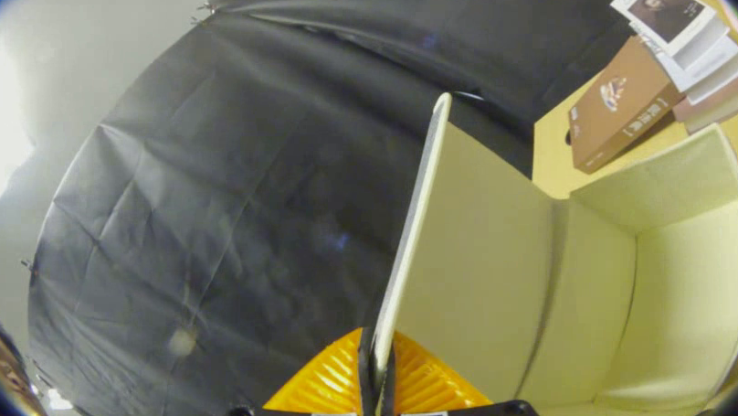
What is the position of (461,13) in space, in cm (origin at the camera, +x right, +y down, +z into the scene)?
(24.4, -60.9, 62.0)

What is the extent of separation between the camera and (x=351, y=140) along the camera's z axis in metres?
0.75

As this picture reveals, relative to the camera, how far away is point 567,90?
0.66 metres

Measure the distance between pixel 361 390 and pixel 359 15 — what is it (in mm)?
1010

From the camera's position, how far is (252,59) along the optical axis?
0.82 m

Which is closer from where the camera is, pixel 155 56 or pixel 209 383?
pixel 209 383

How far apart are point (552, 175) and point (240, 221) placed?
72.1cm

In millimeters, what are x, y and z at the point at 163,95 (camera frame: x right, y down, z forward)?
(-671, -420, 738)

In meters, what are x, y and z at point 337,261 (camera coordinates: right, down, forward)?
(-0.071, 0.137, 0.655)

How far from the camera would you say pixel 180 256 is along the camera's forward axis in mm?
607

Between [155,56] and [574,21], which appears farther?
[155,56]

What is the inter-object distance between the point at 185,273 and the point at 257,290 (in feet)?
0.61

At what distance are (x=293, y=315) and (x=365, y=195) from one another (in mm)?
361

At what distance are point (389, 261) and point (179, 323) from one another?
1.773 ft

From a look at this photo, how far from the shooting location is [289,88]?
0.79 m

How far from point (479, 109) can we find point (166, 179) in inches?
36.56

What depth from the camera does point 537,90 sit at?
723 mm

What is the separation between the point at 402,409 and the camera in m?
0.07

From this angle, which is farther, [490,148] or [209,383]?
[490,148]

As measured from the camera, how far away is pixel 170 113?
720mm

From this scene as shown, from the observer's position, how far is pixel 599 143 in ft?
1.23
